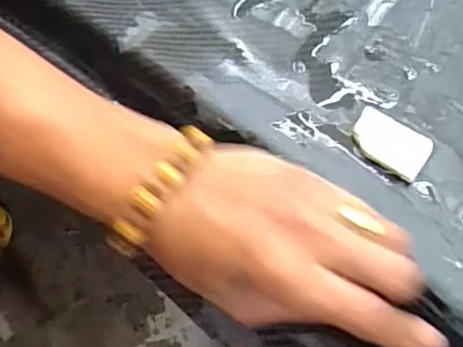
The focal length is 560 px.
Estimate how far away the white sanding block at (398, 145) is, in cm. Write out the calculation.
Opposite edges: (354, 124), (425, 165)
Physical span: about 4.8 cm
Apparent span = sqrt((425 - 354)^2 + (165 - 124)^2) = 82 px
Depth = focal length * physical span / apparent span = 560 * 4.8 / 82 = 32.8 cm
